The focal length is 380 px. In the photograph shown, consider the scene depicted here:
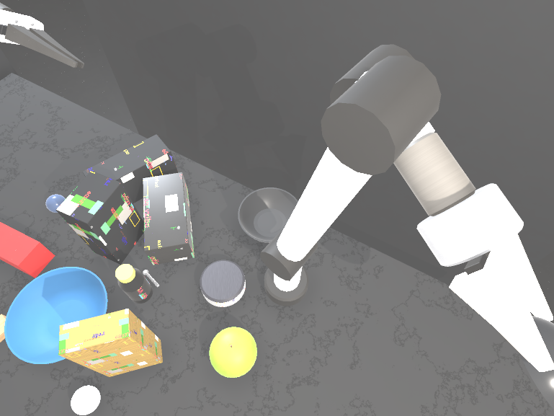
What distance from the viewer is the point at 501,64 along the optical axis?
27.50 inches

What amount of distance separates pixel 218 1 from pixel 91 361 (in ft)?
2.715

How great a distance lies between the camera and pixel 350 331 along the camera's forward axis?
2.278 ft

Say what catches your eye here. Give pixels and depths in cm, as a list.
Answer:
- bottle [133,283]: 65.3 cm
- box [103,216]: 65.2 cm
- ball [54,202]: 79.3 cm

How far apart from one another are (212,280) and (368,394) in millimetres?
337

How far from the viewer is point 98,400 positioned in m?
0.607

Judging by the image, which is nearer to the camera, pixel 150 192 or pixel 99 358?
pixel 99 358

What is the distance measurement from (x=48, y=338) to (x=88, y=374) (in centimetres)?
10.4

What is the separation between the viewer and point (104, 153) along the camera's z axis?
0.914 metres

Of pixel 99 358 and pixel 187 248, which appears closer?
pixel 99 358

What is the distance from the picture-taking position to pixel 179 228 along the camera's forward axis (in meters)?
0.731

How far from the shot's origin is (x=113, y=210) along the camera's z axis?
2.205ft

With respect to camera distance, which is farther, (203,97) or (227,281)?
(203,97)

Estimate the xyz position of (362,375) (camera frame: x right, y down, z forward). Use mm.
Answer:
(148, 291, 654)

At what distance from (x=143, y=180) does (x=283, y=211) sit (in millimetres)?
306

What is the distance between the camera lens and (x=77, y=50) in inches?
94.35

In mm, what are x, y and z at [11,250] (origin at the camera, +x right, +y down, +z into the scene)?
(-499, 80, 706)

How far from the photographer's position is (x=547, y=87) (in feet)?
2.255
